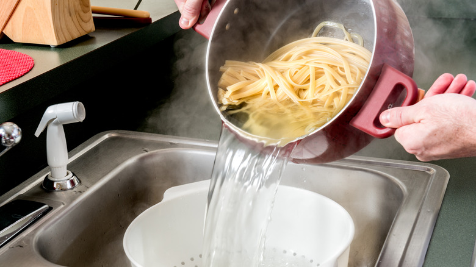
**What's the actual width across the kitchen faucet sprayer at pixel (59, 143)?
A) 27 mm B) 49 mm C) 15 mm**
B) 49 mm

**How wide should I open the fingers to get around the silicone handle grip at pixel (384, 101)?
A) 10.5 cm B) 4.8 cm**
B) 4.8 cm

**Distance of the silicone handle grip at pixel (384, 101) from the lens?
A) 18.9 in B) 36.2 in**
B) 36.2 in

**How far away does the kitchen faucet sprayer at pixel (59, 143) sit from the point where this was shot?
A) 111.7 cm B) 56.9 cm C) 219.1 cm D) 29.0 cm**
A) 111.7 cm

